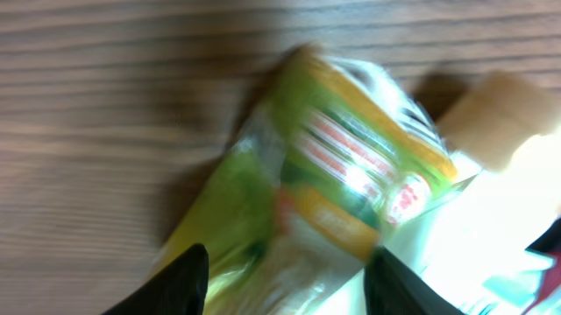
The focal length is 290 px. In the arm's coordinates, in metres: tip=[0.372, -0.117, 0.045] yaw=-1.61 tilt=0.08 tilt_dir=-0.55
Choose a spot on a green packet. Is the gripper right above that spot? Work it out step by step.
Green packet: at (336, 167)
Spot straight below the gripper: (279, 259)
Offset right in the image ≈ 0.016 m
Offset up in the image ≈ 0.035 m
Image right, in the arm's axes = (cos(yaw), sin(yaw)) = (cos(-1.61), sin(-1.61)) = (-0.039, -0.999)
Image up, in the arm's axes = (-sin(yaw), cos(yaw)) = (0.999, -0.039)
Move = offset right × image right + offset up × image up = 0.016 × (-0.039, -0.999) + 0.035 × (0.999, -0.039) = (0.034, -0.017) m
Target = tip + move = (0.372, -0.117) + (0.034, -0.017) = (0.406, -0.134) m
Distance to move = √(0.034² + (-0.017)²) = 0.038 m
Lined up (within 0.02 m)? 0.038 ≥ 0.02, so no
